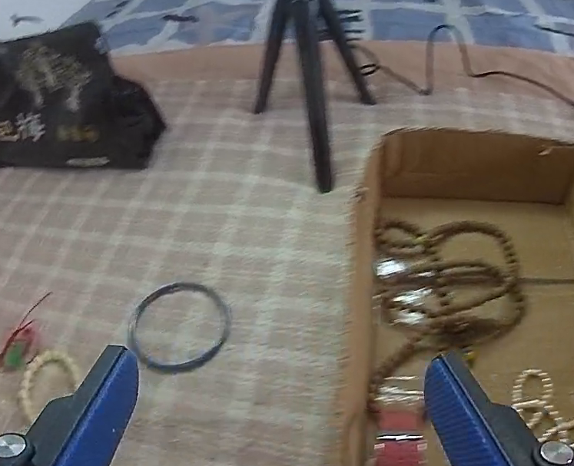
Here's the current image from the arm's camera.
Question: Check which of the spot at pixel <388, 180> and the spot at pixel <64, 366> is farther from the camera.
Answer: spot at pixel <388, 180>

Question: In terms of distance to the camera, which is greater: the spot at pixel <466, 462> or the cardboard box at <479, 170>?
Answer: cardboard box at <479, 170>

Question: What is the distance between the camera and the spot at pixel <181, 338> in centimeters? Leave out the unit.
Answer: 31

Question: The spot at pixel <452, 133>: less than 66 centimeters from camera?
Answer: Yep

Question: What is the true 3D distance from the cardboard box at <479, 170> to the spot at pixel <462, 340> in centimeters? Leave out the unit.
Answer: 13

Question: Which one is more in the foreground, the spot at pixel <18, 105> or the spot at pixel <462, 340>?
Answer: spot at pixel <462, 340>

